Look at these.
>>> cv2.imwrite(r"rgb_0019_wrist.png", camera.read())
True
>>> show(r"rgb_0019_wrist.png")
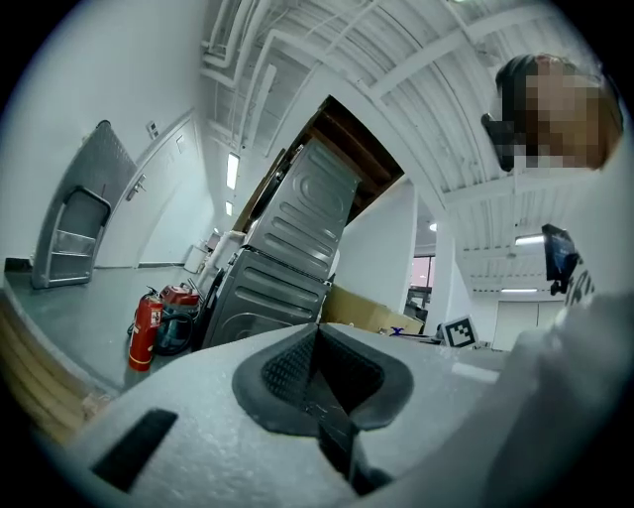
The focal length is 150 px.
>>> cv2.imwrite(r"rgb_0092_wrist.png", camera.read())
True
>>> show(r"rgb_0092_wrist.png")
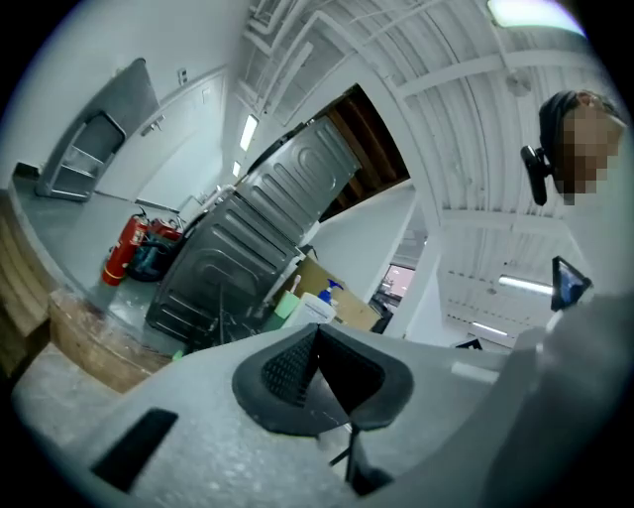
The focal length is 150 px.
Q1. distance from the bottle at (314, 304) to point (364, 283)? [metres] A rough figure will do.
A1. The distance is about 1.2 m.

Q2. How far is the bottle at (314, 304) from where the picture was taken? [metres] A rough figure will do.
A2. The bottle at (314, 304) sits about 0.3 m away.

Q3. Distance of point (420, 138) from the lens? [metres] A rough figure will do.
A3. Close to 1.1 m.

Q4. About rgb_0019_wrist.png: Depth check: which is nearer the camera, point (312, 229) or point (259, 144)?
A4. Point (312, 229), by the look of it.

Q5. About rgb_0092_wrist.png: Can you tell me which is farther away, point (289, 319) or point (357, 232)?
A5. Point (357, 232), by depth.

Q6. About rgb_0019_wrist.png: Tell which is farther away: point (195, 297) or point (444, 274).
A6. The farther one is point (444, 274).

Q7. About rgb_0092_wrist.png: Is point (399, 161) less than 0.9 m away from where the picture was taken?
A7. no

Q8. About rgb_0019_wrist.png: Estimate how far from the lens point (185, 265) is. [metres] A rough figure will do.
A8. About 3.5 m from the camera.

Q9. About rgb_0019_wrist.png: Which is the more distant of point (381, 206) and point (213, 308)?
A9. The more distant is point (381, 206).

